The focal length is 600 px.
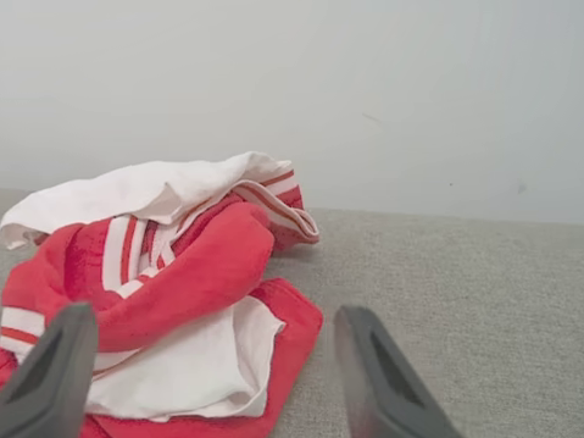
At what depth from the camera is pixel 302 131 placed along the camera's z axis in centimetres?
60.8

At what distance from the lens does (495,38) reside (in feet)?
1.847

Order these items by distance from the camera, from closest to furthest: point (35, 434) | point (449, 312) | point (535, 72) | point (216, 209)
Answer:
point (35, 434), point (216, 209), point (449, 312), point (535, 72)

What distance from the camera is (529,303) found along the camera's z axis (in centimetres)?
33.5

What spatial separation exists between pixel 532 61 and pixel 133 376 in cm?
49.3

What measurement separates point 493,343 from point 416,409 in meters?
0.230

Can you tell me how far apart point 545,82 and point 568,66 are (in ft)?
0.071

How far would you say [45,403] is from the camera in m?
0.078

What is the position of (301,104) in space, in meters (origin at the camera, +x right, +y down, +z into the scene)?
(0.008, -0.111, 0.598)

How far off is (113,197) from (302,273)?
0.385 ft

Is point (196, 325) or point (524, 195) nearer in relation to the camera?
point (196, 325)

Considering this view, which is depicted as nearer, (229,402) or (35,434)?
(35,434)

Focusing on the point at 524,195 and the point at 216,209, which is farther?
the point at 524,195

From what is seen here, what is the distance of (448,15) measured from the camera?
21.93 inches

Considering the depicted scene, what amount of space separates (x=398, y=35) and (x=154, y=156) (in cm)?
26.5

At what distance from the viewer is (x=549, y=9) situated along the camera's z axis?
55.0 cm

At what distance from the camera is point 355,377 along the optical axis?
95 mm

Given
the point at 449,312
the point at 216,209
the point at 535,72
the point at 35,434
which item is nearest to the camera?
the point at 35,434

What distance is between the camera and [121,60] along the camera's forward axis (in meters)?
0.590

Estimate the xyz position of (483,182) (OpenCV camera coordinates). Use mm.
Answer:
(184, -35, 619)

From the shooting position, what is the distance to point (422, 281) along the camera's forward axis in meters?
0.349

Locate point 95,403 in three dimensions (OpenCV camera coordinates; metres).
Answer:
(-0.067, 0.063, 0.195)

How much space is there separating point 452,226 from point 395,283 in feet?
0.350
